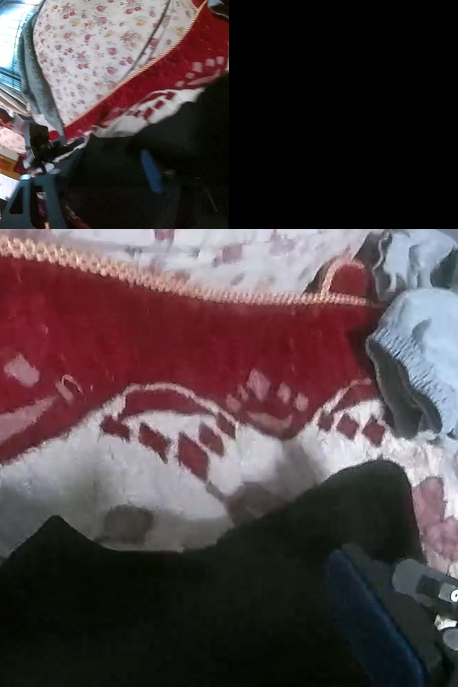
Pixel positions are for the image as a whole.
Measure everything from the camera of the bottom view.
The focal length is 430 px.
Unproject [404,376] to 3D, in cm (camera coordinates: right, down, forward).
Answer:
(18.6, -8.0, 41.8)

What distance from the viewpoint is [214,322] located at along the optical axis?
35.3 cm

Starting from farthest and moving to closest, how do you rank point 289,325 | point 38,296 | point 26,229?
point 289,325 → point 38,296 → point 26,229

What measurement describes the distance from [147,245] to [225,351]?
0.420 feet

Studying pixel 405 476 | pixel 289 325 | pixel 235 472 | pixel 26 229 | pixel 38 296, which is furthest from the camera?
pixel 289 325

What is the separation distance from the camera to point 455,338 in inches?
18.44

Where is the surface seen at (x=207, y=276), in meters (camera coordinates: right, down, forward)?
(-0.014, -0.147, 0.327)

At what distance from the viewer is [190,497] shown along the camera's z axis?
0.24 metres

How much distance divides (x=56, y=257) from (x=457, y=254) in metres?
0.65

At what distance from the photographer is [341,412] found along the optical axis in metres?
0.44

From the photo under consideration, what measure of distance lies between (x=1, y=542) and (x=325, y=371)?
37.0 centimetres

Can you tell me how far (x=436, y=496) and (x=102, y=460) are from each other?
1.271ft

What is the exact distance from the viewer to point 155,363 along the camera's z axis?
0.29 meters

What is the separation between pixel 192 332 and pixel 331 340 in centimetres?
17.9

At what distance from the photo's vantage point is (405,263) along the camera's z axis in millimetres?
502

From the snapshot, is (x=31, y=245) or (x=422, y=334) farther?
(x=422, y=334)

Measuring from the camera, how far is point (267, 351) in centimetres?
40.5

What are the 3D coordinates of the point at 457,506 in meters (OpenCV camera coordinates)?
(0.272, 0.060, 0.454)

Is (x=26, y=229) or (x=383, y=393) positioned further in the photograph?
(x=383, y=393)

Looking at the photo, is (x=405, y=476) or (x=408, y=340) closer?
(x=405, y=476)

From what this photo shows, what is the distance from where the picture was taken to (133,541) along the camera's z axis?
0.617 ft

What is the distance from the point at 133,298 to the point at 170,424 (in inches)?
3.57

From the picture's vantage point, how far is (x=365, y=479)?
0.31 m
